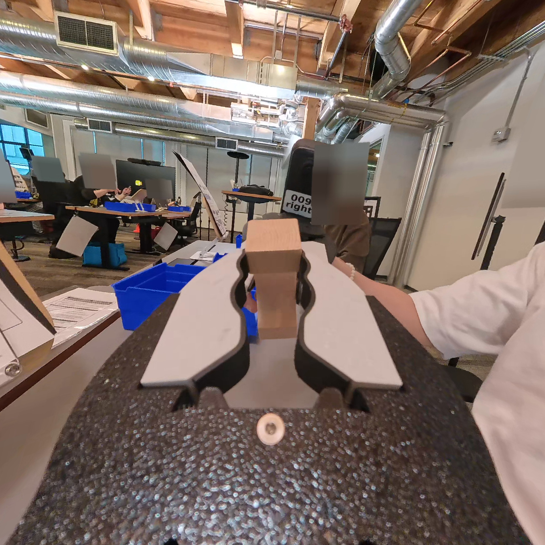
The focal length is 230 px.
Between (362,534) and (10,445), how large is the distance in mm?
397

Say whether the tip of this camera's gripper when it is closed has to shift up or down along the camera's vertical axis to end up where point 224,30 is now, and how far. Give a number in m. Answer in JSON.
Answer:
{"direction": "up", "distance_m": 3.408}

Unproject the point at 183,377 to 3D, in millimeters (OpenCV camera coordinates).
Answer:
(-24, 29, 63)

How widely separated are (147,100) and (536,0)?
215.39 inches

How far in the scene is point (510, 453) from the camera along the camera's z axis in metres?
0.28

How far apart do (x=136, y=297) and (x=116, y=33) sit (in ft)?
12.94

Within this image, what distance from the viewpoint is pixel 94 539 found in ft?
0.12

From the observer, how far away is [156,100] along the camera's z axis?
443.7cm

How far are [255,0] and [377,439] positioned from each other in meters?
3.56

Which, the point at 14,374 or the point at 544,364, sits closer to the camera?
the point at 14,374

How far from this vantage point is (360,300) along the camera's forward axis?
90 millimetres

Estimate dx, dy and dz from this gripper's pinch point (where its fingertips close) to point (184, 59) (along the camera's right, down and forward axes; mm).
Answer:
(-1114, -2684, 2749)

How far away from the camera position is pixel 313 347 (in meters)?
0.07

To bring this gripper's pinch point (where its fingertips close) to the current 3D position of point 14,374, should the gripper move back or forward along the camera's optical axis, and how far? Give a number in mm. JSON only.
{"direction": "forward", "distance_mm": 76}

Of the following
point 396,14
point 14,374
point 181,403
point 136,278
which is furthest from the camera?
point 396,14

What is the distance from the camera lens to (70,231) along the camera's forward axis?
2.75 metres

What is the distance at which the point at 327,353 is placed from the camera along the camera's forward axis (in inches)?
2.73

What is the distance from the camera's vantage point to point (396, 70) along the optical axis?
258.9cm

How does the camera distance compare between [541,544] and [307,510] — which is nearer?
[307,510]

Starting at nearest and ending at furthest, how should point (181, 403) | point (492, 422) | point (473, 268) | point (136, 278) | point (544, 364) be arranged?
point (181, 403) → point (544, 364) → point (492, 422) → point (136, 278) → point (473, 268)

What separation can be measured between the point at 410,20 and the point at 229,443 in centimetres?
402.5

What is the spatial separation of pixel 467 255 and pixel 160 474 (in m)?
3.71

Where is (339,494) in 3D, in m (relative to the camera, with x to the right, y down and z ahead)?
(0.012, 0.039, 0.041)

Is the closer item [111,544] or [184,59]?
[111,544]

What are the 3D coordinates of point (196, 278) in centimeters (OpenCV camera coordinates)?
(-3.4, 0.3, 10.1)

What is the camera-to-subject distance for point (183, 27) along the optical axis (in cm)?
320.2

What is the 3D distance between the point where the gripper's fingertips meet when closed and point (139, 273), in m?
0.50
